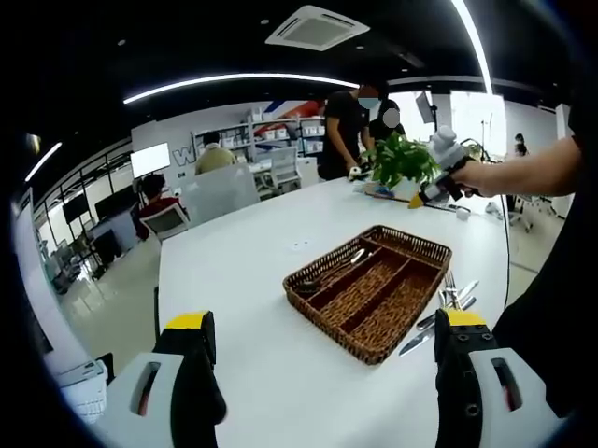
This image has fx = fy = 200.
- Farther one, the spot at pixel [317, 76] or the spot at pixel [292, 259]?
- The spot at pixel [317, 76], it's more distant.
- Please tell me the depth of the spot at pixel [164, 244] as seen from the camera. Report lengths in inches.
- About 30.0 in.
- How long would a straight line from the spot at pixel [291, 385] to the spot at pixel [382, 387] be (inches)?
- Looks like 5.3 in.
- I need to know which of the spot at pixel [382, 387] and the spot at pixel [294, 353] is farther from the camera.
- The spot at pixel [294, 353], I'd say.
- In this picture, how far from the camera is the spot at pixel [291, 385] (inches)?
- It's roughly 8.9 in from the lens.
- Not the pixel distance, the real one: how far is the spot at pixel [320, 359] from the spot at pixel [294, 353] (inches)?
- Best guess: 1.8 in.
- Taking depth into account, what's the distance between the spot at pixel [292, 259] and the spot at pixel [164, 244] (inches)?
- roughly 28.1 in
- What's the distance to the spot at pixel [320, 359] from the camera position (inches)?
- It's roughly 10.8 in from the lens.
